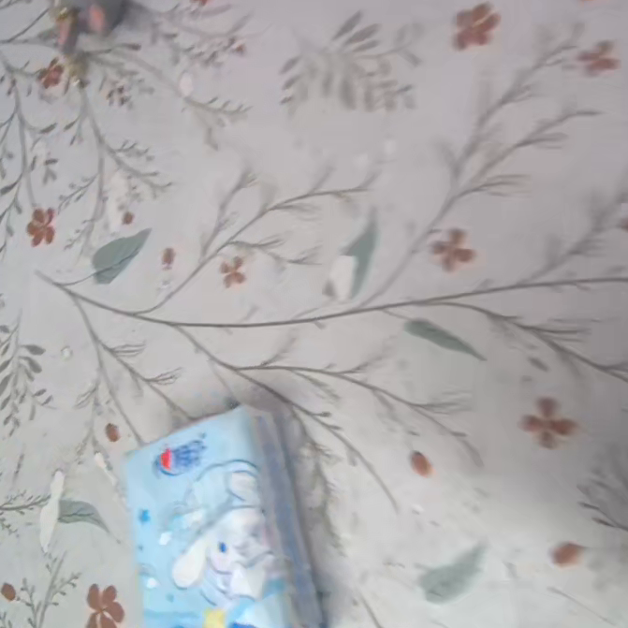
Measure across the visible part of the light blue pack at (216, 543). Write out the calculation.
Physical size ≈ 5.5 cm
Edges: (138, 560), (299, 525)
Size in the image = √((299 - 138)² + (560 - 525)²) = 165 px
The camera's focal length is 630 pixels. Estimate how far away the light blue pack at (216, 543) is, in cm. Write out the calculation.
Distance from the camera = focal length × physical size / size in the image = 630 × 5.5 / 165 = 21.0 cm
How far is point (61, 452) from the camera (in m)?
0.27
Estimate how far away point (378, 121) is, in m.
0.24
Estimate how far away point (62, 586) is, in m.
0.26
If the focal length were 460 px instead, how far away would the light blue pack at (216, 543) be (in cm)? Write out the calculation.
Distance from the camera = focal length × physical size / size in the image = 460 × 5.5 / 165 = 15.3 cm
